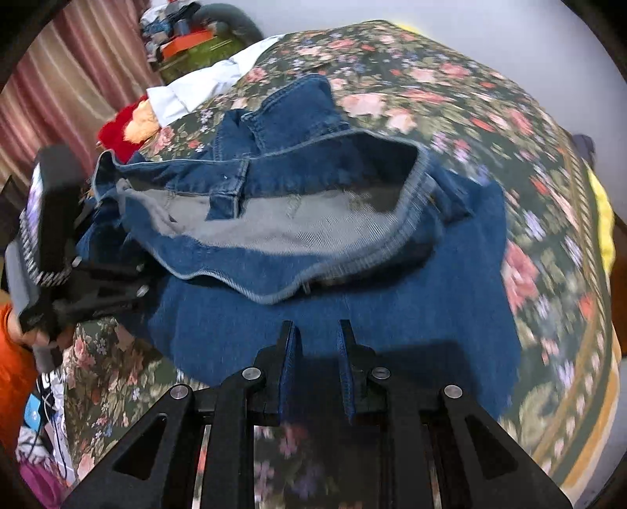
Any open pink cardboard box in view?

no

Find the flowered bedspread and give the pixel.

(490,156)

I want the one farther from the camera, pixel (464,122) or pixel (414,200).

pixel (464,122)

